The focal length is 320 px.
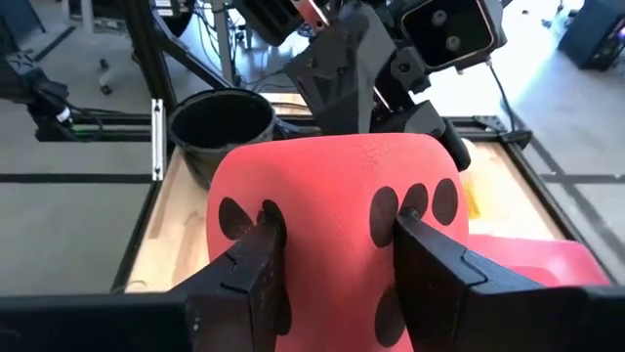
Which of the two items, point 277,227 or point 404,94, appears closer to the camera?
point 277,227

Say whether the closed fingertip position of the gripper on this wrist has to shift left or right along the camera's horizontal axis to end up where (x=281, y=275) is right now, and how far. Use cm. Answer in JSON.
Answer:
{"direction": "left", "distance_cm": 1.9}

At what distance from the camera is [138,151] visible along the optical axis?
61.6 cm

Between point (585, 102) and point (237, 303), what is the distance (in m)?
3.13

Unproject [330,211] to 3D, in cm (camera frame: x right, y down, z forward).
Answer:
(0.5, 1.0, 8.7)

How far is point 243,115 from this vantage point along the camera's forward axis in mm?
531

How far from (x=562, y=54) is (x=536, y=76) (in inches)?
22.92

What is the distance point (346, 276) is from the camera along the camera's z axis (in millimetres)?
85

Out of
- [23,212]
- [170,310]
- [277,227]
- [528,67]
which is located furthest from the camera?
[528,67]

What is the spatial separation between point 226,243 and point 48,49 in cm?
308.8

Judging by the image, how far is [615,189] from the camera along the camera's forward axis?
1774 millimetres

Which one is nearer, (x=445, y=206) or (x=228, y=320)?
(x=228, y=320)

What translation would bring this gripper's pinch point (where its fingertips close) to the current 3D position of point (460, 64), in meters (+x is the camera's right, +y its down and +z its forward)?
(0.073, -0.079, 0.067)

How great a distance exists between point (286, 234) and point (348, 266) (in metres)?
0.02

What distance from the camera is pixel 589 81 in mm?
2543

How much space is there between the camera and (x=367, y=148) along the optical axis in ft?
0.32

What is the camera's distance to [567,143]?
2.02 m

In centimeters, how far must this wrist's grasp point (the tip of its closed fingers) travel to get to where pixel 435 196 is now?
3.4

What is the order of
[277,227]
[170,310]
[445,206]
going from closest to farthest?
[170,310] → [277,227] → [445,206]

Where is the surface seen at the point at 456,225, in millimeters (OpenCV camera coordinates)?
(55, 20, 119)

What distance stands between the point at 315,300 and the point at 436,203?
54 millimetres

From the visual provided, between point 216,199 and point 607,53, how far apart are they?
3861 mm

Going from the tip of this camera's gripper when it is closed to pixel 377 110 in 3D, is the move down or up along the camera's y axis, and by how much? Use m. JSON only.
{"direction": "up", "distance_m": 0.051}

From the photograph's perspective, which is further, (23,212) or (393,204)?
(23,212)

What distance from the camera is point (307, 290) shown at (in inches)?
3.51

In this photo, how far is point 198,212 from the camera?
508mm

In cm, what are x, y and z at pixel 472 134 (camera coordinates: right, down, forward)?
(32.6, -7.8, 64.1)
